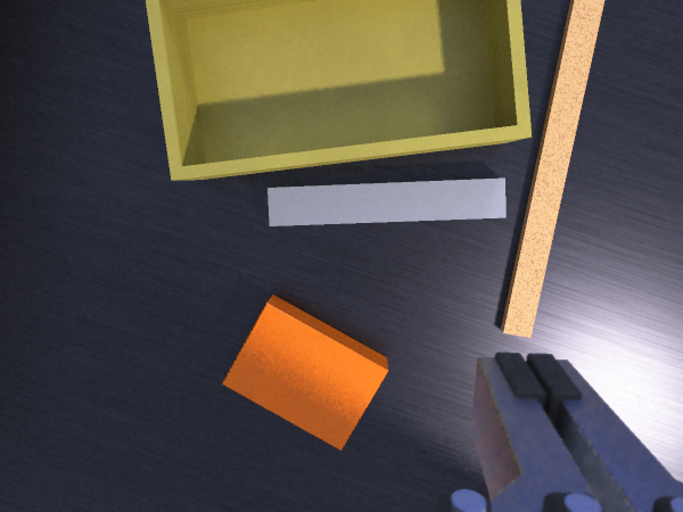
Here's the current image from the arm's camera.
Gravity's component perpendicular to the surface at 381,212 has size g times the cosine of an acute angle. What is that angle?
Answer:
0°
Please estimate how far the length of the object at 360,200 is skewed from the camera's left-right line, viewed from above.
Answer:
2°
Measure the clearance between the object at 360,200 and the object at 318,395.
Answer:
0.055 m
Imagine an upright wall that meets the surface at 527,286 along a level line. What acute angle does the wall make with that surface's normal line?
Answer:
0°
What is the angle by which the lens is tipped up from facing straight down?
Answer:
8°
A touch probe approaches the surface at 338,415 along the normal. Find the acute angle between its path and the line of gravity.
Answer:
0°
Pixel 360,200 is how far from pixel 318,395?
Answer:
0.146 m
